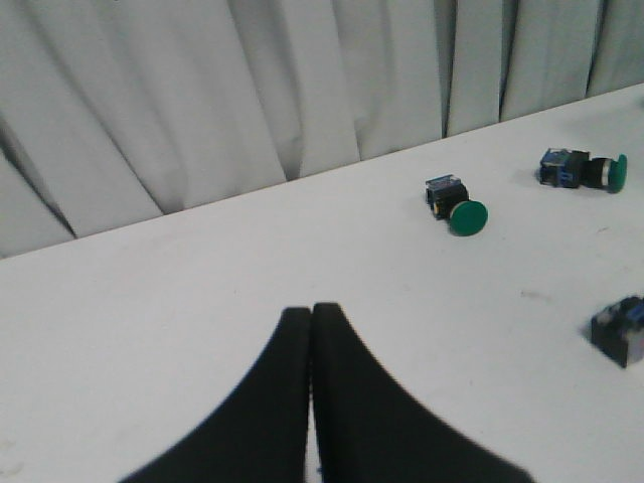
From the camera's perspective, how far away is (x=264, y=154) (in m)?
0.625

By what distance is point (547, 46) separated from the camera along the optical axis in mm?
620

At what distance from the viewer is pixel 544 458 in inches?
12.29

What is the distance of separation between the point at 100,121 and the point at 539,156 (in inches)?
20.29

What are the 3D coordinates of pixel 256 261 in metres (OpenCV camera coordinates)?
(-0.071, 0.045, 0.528)

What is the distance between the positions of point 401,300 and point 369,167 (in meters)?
0.246

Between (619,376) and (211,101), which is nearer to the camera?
(619,376)

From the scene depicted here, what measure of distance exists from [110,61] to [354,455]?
557mm

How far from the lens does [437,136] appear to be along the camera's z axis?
26.54 inches

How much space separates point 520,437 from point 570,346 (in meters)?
0.088

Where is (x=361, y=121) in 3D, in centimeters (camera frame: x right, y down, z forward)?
(5.1, -12.7, 64.0)

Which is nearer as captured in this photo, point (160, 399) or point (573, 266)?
point (160, 399)

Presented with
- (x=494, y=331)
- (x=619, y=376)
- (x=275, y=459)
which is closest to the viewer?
(x=275, y=459)

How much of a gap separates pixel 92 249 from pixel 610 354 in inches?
21.84

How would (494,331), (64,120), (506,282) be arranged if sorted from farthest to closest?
(64,120) → (506,282) → (494,331)

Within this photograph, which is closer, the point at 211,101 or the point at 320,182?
the point at 211,101

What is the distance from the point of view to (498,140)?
2.110 ft

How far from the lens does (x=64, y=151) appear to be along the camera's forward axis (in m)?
0.570

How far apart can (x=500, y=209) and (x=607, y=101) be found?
0.291 m

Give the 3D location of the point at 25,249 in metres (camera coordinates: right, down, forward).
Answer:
(-0.382, 0.038, 0.640)

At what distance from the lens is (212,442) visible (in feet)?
0.215

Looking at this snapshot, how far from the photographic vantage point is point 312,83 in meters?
0.574

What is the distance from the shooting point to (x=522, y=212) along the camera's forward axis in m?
0.513
